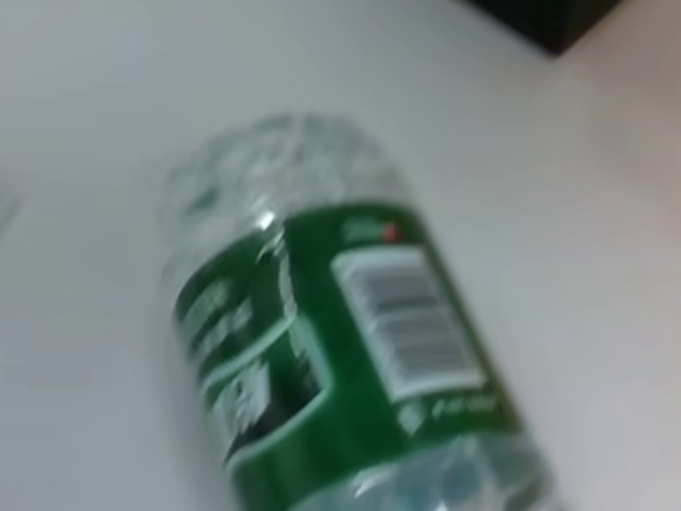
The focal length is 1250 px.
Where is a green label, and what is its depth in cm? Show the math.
Position in the image: (314, 350)
Edge pixels: (203, 405), (460, 303)
Size in pixels = sqrt((460 - 203)^2 + (405 - 303)^2) = 277 px
Physical size: about 5.4 cm
Depth = focal length * physical size / size in pixels = 1250 * 5.4 / 277 = 24.4 cm
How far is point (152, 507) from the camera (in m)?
0.279
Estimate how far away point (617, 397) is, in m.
0.289
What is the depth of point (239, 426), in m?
0.239
